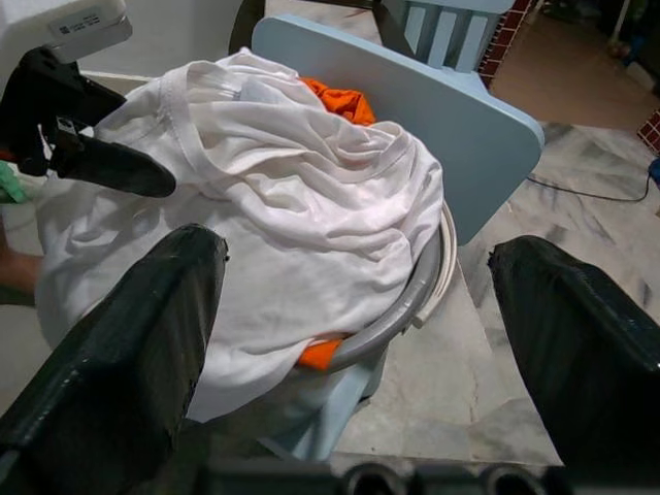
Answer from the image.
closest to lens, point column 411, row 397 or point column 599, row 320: point column 599, row 320
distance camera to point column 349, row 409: 57 cm
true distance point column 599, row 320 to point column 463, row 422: 90 cm
